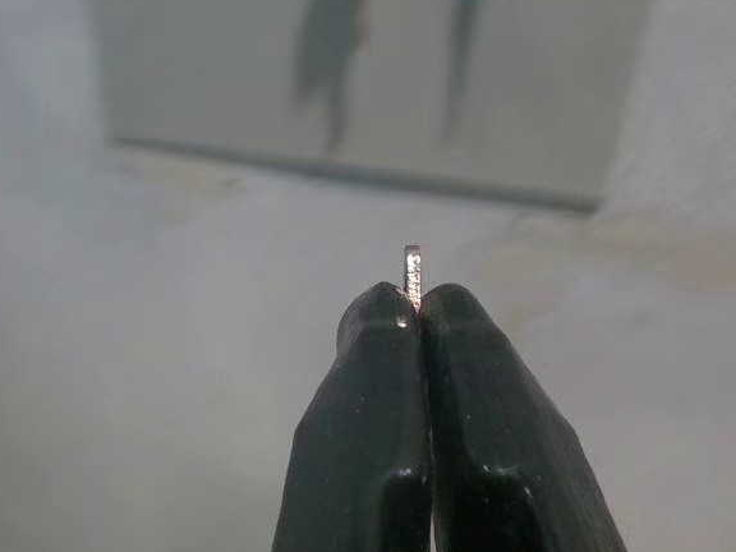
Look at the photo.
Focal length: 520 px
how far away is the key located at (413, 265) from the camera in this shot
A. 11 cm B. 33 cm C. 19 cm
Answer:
A
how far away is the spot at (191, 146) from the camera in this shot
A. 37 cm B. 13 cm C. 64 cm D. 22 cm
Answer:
A
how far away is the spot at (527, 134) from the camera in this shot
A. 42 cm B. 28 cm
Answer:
B
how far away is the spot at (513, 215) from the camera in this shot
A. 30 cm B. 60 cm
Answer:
A
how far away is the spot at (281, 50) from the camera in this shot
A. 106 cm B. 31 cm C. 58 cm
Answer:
B
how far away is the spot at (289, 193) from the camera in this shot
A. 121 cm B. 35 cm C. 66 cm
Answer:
B
